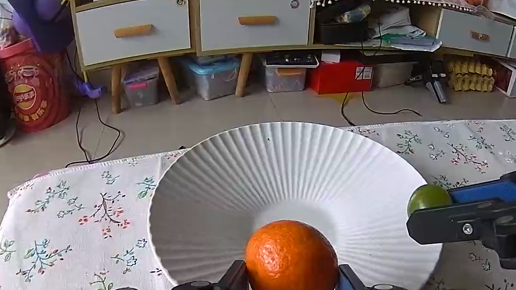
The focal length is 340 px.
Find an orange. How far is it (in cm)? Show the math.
Position in the image: (290, 259)
Edges: (249, 274), (336, 257)
Apparent size = √((336 − 249)² + (274 − 257)²) = 89 px
Real size ≈ 3.7 cm
Distance from the camera = focal length × real size / apparent size = 340 × 3.7 / 89 = 14.1 cm
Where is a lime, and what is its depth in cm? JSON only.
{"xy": [430, 195], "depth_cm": 16.9}
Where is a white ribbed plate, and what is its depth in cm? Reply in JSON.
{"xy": [330, 178], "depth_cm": 28.7}
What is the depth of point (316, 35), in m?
1.06
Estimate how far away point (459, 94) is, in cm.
132.4
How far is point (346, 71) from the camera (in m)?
1.16
